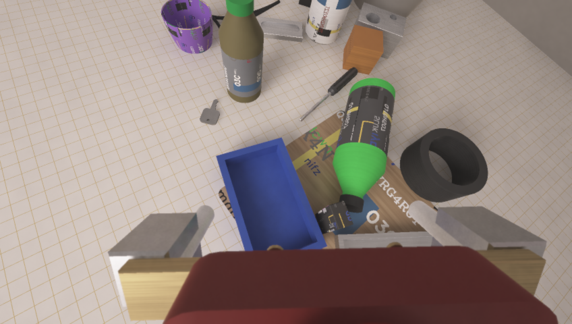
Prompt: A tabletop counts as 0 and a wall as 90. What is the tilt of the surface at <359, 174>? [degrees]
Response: 31°

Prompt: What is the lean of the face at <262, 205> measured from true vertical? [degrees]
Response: 90°

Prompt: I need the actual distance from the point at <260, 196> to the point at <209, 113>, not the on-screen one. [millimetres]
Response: 154 mm

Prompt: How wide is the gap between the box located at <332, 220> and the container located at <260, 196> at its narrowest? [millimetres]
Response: 9 mm

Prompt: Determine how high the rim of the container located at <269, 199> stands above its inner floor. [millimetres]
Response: 23 mm

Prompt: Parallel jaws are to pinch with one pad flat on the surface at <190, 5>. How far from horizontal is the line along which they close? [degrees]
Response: 4°

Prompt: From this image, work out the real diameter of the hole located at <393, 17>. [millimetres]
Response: 15 mm

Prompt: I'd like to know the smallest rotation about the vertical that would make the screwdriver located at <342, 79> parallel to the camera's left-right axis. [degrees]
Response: 48°

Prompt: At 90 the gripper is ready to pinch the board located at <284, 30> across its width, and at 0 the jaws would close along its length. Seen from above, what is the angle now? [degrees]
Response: 1°

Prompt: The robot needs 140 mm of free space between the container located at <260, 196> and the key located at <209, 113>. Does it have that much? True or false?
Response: false

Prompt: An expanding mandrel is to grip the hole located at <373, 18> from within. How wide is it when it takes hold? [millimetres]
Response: 28 mm

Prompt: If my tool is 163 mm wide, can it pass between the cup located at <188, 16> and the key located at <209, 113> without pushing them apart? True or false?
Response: false

